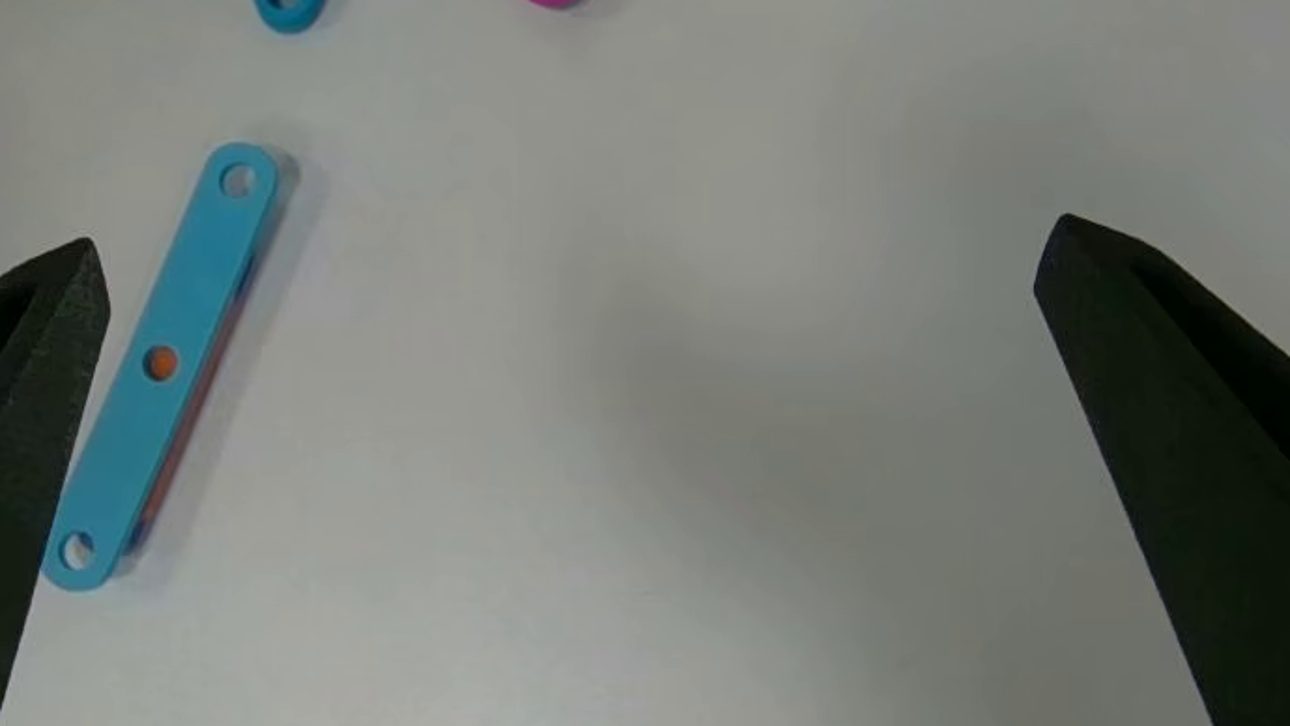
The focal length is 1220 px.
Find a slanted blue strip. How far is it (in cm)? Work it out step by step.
Pixel: (225, 219)
Endpoints: (68, 587), (258, 148)
Span in the image = √((258 - 68)² + (587 - 148)²) = 478 px
Physical span ≈ 11.8 cm
Distance from the camera = focal length · physical span / span in the image = 1220 · 11.8 / 478 = 30.1 cm
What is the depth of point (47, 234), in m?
0.330
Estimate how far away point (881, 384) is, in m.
0.285
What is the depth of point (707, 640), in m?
0.281
